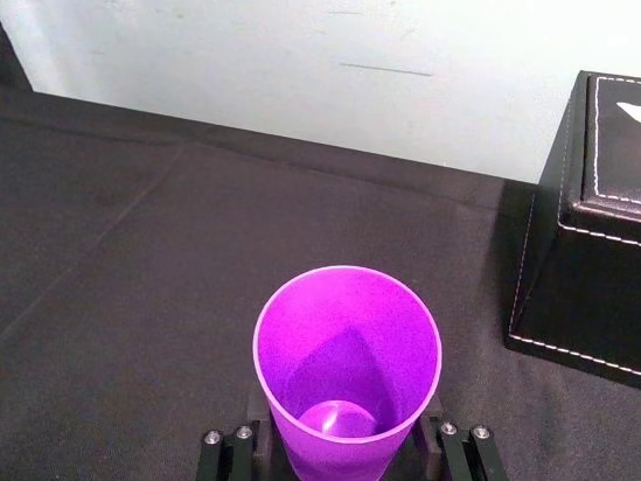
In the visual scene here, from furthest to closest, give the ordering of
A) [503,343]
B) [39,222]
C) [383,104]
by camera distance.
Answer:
[383,104] → [39,222] → [503,343]

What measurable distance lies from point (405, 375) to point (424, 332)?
0.023 m

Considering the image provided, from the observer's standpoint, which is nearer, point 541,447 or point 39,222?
point 541,447

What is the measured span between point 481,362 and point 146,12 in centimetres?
67.4

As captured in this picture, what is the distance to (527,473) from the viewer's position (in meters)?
0.193

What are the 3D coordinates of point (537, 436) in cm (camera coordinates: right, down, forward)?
(9.7, 8.8, 20.4)

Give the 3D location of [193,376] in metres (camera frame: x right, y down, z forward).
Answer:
(-0.064, 0.069, 0.230)

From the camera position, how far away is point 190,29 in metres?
0.655

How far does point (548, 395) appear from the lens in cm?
21.8

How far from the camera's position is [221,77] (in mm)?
690

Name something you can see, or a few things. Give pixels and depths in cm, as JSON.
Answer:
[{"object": "purple cup", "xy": [347, 357], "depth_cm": 18.4}]

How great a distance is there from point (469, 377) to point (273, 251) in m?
0.137

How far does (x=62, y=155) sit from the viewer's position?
0.382m

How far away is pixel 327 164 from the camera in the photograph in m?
0.359

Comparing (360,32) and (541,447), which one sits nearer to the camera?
(541,447)

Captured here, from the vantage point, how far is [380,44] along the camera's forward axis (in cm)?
56.8

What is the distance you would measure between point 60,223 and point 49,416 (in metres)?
0.150

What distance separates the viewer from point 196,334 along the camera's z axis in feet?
0.815
